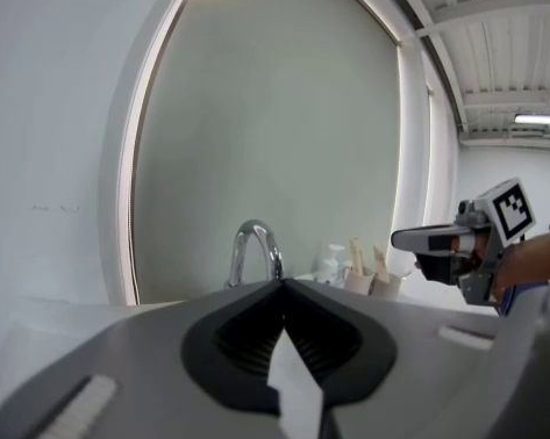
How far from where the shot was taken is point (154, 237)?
414mm

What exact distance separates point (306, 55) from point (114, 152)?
76.1 cm

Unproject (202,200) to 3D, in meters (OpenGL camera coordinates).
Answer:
(-0.200, 0.051, -0.465)

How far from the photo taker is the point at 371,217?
97.4 centimetres

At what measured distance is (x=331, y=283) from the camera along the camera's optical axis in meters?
0.497

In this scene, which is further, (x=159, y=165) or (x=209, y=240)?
(x=209, y=240)

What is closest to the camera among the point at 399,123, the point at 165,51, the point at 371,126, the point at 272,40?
the point at 165,51

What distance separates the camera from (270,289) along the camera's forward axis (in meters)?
0.100

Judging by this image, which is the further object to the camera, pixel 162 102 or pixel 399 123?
pixel 399 123

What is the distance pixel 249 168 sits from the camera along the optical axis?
0.518 m

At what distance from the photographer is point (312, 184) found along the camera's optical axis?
2.188ft

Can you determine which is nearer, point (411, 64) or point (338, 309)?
point (338, 309)

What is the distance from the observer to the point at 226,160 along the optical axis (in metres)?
0.475

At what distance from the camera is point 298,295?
9.5 cm

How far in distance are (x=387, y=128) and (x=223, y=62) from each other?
108.2cm

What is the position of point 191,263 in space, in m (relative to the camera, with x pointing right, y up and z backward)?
(-0.240, -0.130, -0.480)

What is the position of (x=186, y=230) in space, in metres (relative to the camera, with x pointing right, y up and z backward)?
(-0.243, -0.034, -0.456)

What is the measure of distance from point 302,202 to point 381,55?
1338mm

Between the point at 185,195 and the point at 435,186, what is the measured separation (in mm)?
2493

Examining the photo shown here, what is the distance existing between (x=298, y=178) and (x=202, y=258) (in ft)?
1.380

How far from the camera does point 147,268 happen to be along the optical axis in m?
0.416

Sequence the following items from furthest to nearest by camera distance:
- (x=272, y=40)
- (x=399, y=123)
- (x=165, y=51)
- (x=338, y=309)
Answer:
1. (x=399, y=123)
2. (x=272, y=40)
3. (x=165, y=51)
4. (x=338, y=309)

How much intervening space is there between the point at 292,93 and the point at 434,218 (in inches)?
87.82
